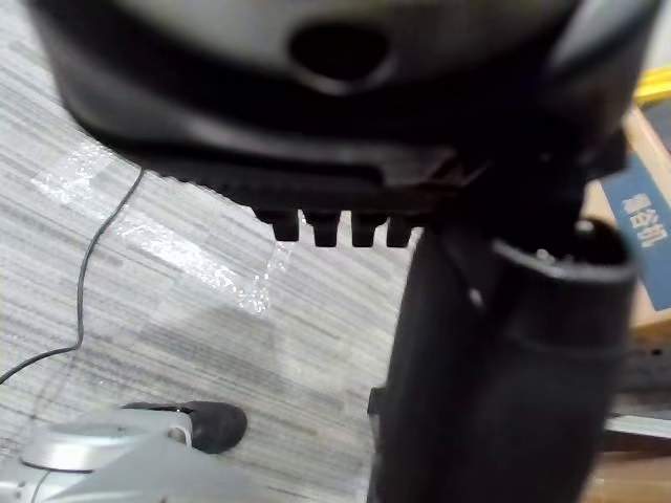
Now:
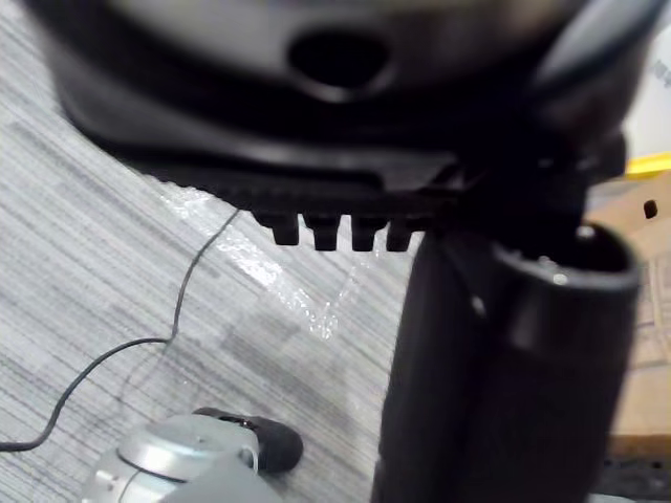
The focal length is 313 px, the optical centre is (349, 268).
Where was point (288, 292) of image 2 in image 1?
[210, 271]
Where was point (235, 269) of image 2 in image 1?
[141, 254]
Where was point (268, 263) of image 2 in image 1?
[181, 243]
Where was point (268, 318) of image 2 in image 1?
[190, 300]
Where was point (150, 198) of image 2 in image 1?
[18, 183]
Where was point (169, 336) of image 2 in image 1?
[75, 339]
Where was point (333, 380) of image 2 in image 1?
[272, 351]
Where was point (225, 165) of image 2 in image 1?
on the gripper
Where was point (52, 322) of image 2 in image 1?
out of view
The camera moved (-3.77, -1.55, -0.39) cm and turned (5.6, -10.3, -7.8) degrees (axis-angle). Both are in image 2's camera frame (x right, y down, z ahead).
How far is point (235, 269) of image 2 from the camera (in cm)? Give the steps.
Match in image 1: (141, 254)
Lens distortion: small
Without the rotation = (141, 254) rotated by (-5.6, 10.3, 7.8) degrees = (216, 263)
Disparity in x = 216 − 235 = -19 px
Pixels from centre = 216 − 349 = -133 px
Depth = (focal length × move right − pixels from centre × move ahead) ÷ disparity = (313 × (-3.77) − (-133) × (-0.39)) ÷ (-19) = (-1180.01 − 51.87) ÷ (-19) = -1231.88 ÷ (-19) = 64.8 cm
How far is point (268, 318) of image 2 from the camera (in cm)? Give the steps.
Match in image 1: (190, 300)
Lens distortion: small
Without the rotation = (190, 300) rotated by (-5.6, 10.3, 7.8) degrees = (249, 311)
Disparity in x = 249 − 268 = -19 px
Pixels from centre = 249 − 349 = -100 px
Depth = (focal length × move right − pixels from centre × move ahead) ÷ disparity = (313 × (-3.77) − (-100) × (-0.39)) ÷ (-19) = (-1180.01 − 39) ÷ (-19) = -1219.01 ÷ (-19) = 64.2 cm
